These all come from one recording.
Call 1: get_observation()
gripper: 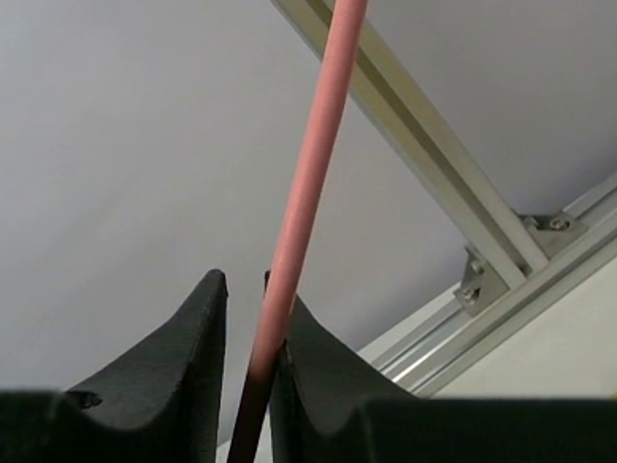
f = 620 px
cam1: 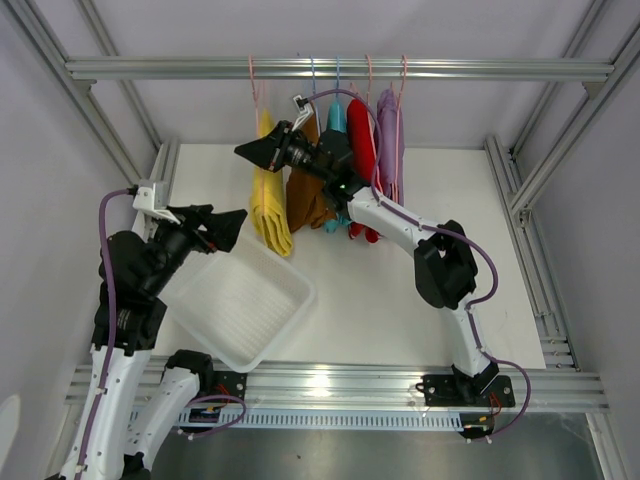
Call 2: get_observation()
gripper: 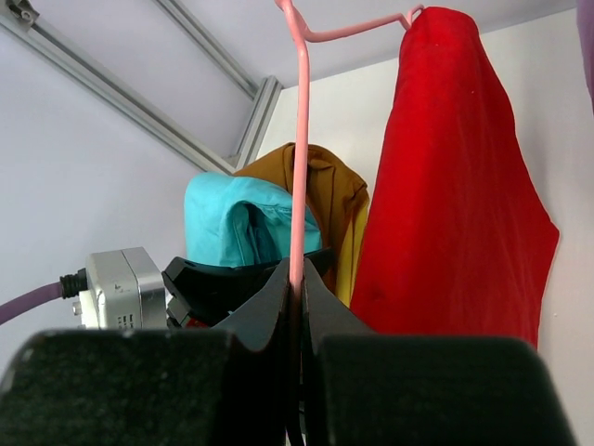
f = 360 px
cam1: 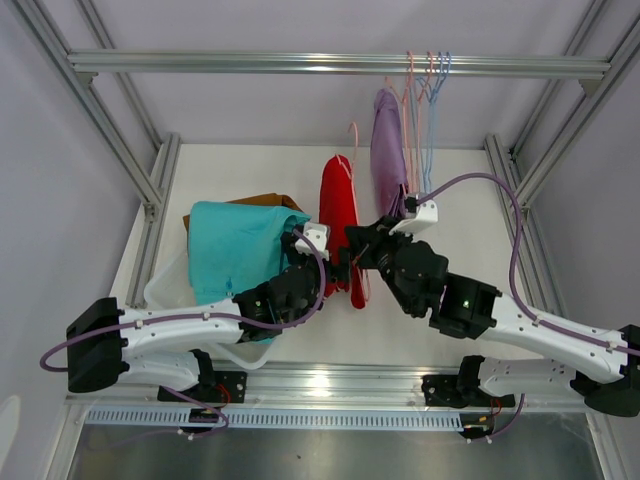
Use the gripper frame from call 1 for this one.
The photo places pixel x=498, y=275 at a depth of 54.0 cm.
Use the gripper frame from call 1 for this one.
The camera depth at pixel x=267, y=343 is 10.2 cm.
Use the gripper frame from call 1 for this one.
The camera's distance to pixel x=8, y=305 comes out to 58.3 cm.
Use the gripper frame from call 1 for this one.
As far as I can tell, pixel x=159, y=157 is 53.8 cm from the camera.
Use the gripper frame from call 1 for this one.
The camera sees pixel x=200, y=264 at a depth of 59.8 cm.
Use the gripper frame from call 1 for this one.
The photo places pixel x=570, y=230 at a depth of 53.8 cm.
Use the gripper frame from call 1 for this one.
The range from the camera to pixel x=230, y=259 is 60.1 cm.
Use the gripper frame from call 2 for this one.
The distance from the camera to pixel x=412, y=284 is 18.4 cm.
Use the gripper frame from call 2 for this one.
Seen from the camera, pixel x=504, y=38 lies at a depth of 56.6 cm.
